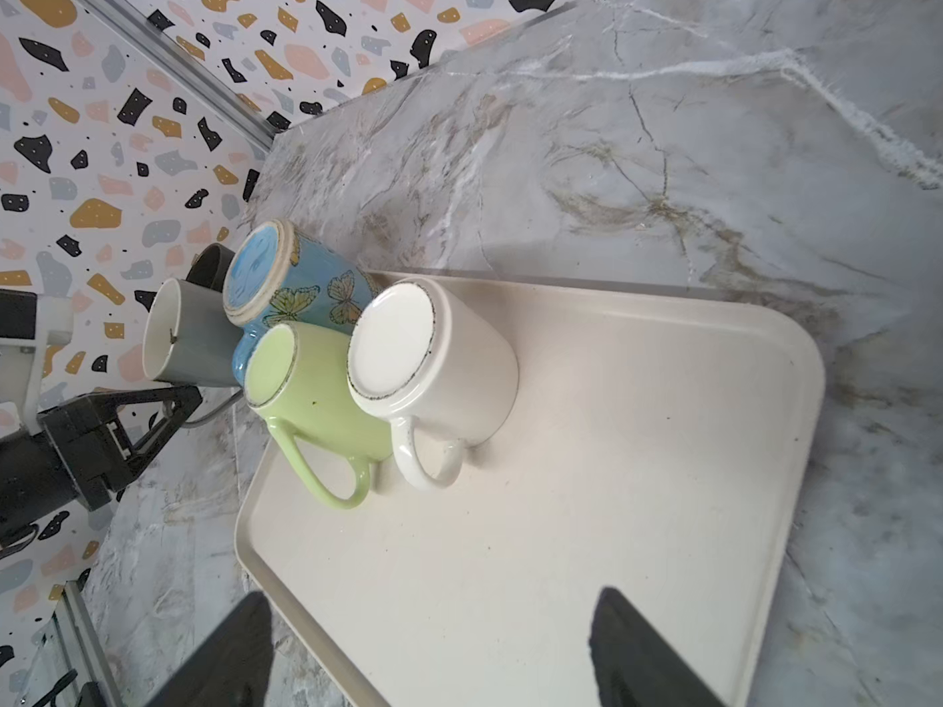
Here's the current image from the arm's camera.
- Which of the blue butterfly mug located at (288, 281) or the white mug located at (430, 358) does not have the other one to its left, from the camera's view?
A: the blue butterfly mug
B: the white mug
- A
- If the white mug located at (430, 358) were stacked directly on top of the blue butterfly mug located at (288, 281), which way would the white mug located at (430, 358) have to shift sideways in the image: right or left?
A: left
B: right
- A
- Nudging the green mug located at (296, 372) so it sits further from the image's vertical centre line means moving it which way, left or right?
A: right
B: left
- B
